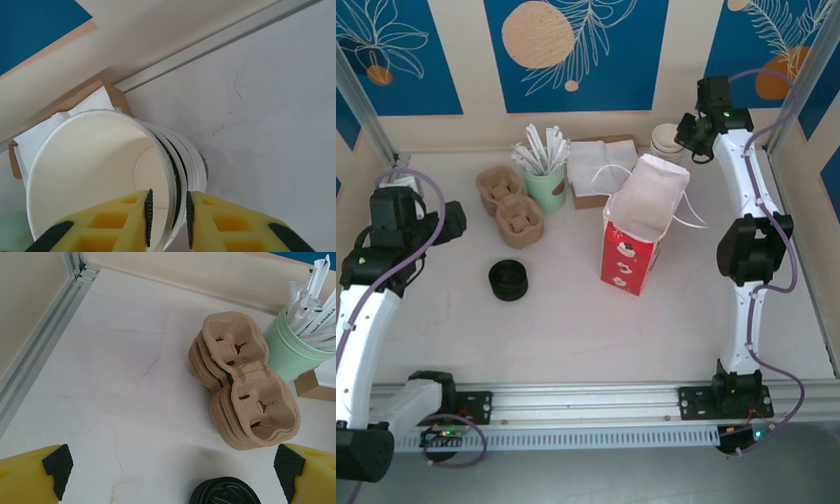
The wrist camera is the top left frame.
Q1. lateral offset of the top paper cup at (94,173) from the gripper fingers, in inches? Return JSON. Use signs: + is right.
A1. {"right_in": -2.2}

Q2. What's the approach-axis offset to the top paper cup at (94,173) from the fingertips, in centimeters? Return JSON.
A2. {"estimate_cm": 5.0}

